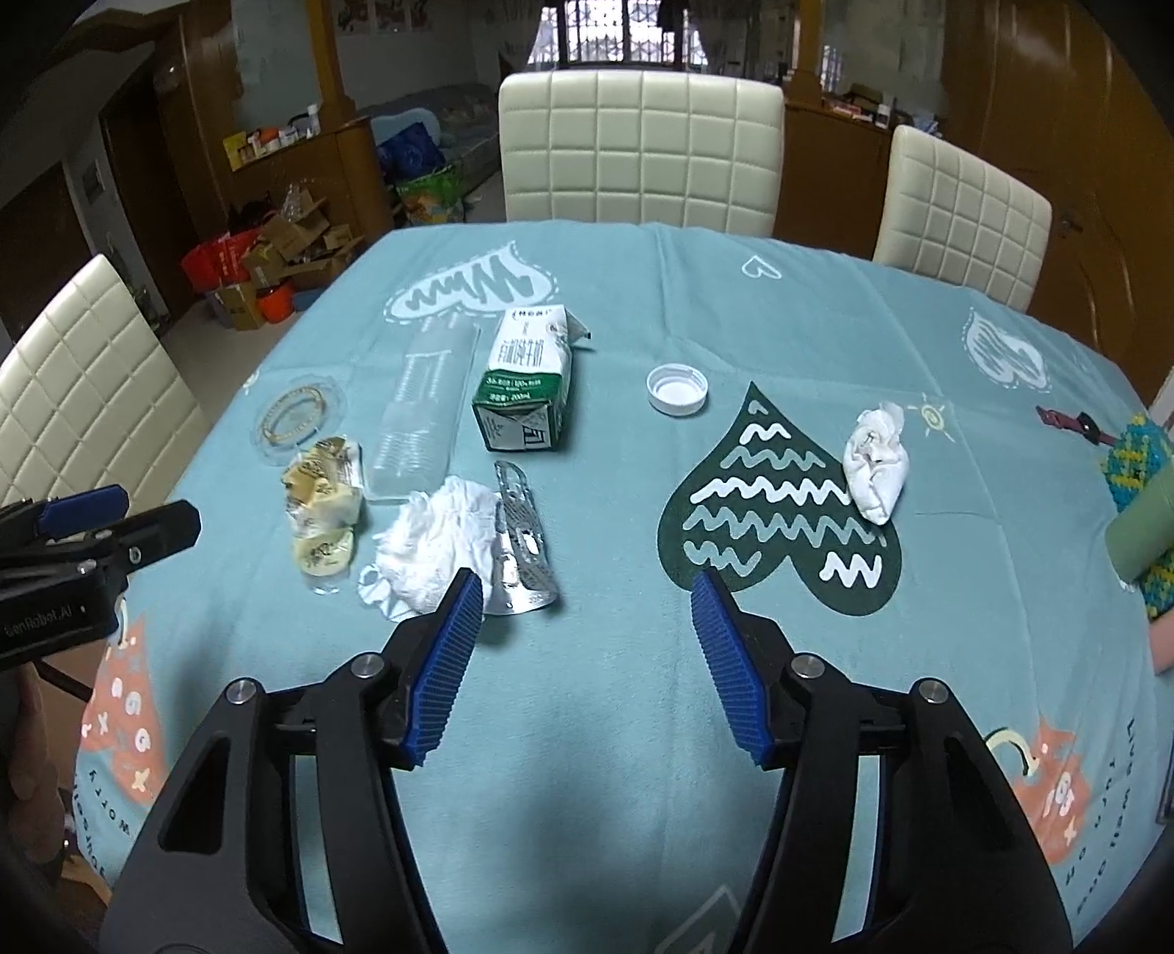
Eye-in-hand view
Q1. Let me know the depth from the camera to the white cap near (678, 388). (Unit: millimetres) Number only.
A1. 289

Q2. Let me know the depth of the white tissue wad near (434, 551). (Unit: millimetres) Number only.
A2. 199

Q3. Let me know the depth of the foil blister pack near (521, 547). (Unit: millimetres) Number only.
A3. 210

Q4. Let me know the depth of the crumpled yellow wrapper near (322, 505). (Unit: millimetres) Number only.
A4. 213

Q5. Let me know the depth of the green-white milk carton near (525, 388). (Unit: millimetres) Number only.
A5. 247

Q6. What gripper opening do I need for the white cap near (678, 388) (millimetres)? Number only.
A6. 40

